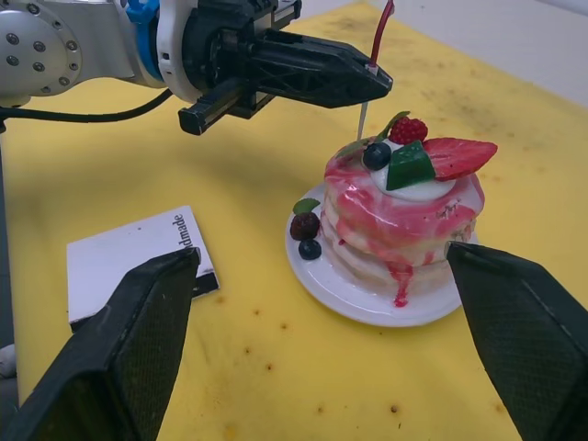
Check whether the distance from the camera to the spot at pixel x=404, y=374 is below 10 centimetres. no
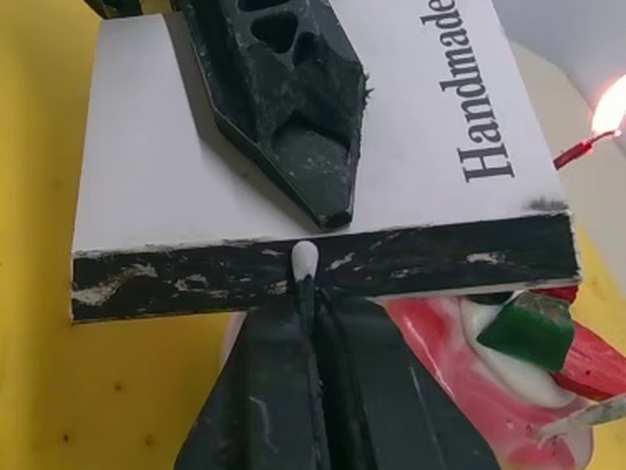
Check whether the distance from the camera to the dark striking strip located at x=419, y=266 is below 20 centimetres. yes
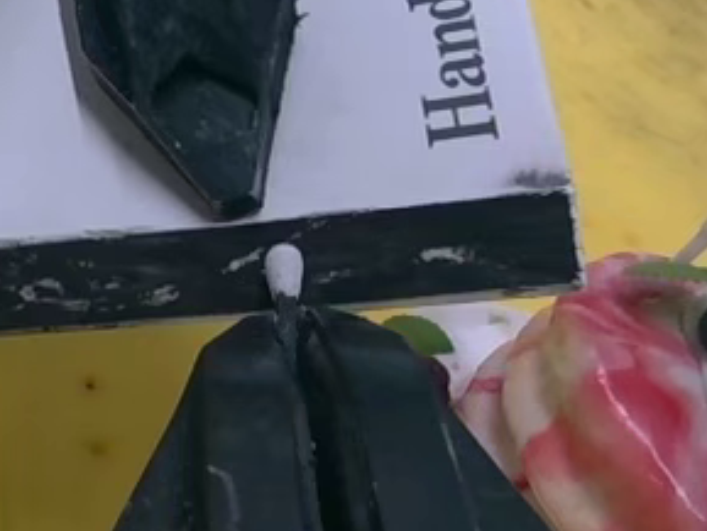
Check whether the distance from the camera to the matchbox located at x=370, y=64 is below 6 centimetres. no
